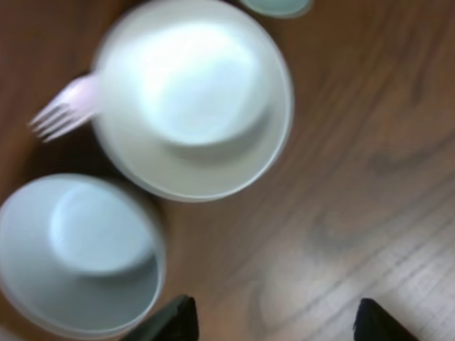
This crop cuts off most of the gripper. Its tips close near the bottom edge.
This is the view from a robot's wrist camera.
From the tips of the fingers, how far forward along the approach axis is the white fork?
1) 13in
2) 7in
2)

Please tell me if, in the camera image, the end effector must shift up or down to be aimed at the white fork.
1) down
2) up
2)

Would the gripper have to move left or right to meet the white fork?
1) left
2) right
1)

